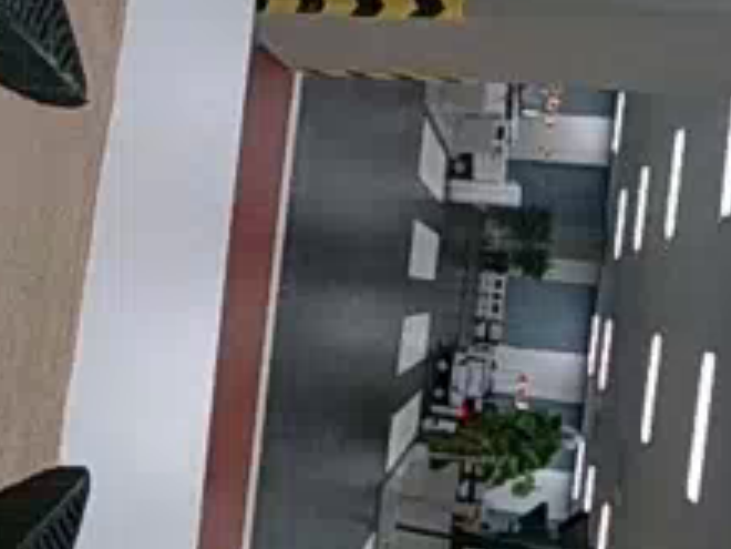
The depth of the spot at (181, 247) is 0.561 metres.
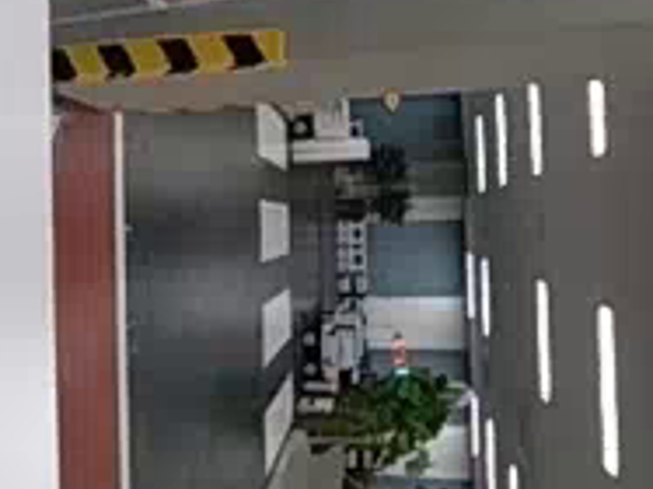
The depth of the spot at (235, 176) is 5.690 metres.
